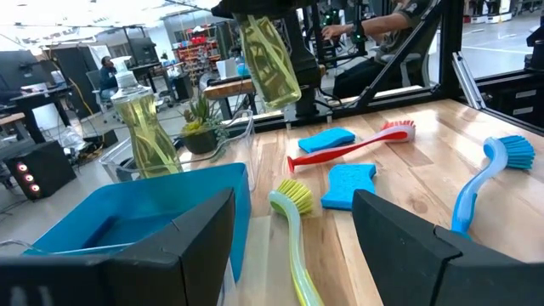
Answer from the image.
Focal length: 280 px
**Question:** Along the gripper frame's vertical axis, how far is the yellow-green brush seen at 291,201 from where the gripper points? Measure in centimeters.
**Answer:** 13.5 cm down

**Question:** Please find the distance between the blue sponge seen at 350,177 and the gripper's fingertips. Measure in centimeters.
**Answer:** 34.6 cm

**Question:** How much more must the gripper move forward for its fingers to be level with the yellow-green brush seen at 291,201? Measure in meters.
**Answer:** 0.243 m

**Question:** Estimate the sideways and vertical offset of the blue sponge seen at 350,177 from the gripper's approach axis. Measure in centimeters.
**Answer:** 11.0 cm right, 12.6 cm down

